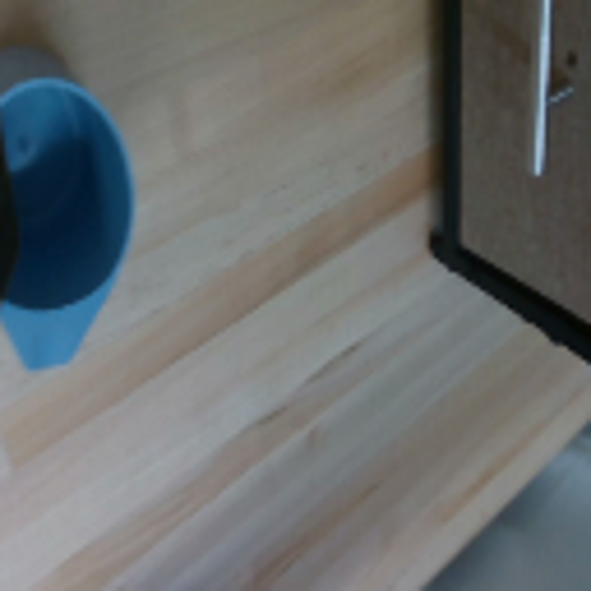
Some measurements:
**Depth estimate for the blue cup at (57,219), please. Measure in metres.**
About 0.379 metres.

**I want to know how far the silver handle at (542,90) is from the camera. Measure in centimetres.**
39.3 centimetres from the camera.

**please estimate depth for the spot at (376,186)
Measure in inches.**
Estimated at 20.3 inches.

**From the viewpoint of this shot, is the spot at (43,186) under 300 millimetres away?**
No.

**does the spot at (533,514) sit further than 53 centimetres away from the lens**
Yes.

